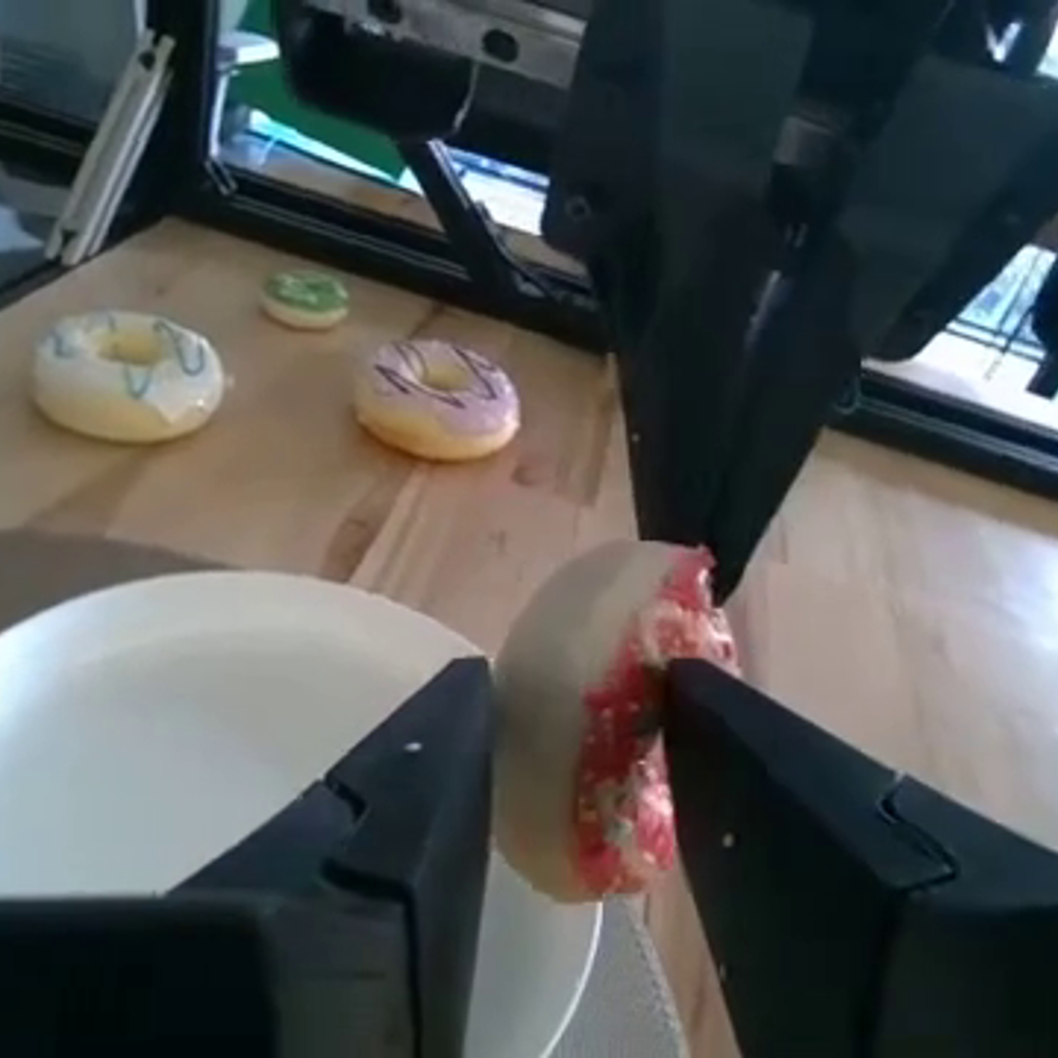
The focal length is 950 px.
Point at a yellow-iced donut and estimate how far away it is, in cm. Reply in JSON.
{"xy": [127, 371], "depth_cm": 40.9}
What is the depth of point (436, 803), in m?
0.07
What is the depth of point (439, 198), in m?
0.59
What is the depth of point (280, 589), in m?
0.33
